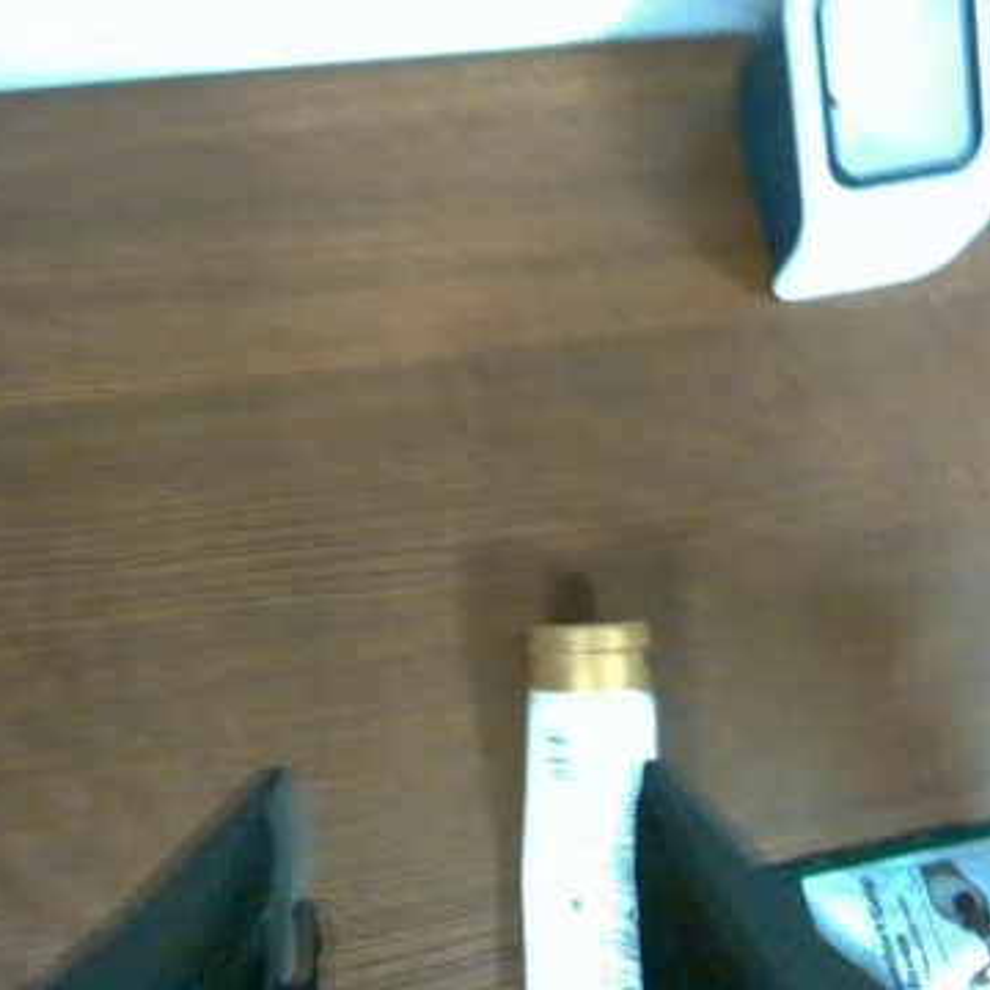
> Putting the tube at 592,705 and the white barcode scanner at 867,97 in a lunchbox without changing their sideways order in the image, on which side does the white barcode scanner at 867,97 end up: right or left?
right
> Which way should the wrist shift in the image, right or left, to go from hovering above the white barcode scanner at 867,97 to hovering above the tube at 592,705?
left
